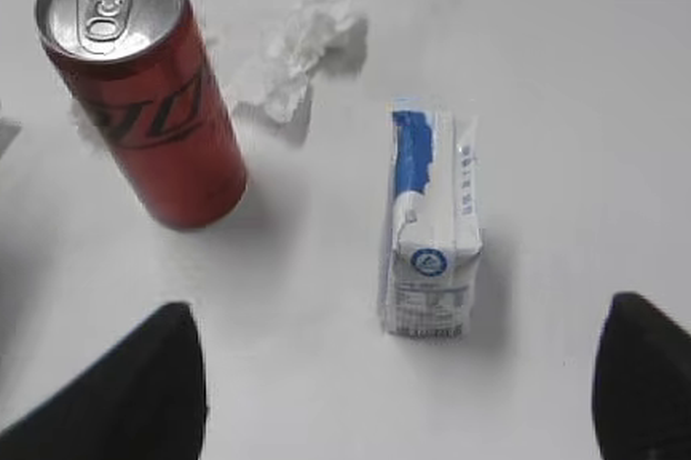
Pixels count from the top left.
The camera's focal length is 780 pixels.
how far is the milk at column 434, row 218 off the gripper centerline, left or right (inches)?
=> 0.5 inches to the right to line up with the milk at column 434, row 218.
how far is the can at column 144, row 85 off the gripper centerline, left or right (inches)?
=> 3.6 inches to the left to line up with the can at column 144, row 85.
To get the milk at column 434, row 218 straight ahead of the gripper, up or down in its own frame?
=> In gripper coordinates, pointing straight at the milk at column 434, row 218 requires the gripper to move down.
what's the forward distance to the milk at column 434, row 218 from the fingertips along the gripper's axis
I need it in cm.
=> About 15.8 centimetres along the axis.
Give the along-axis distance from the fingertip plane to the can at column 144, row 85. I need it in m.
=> The can at column 144, row 85 is 0.181 metres ahead.
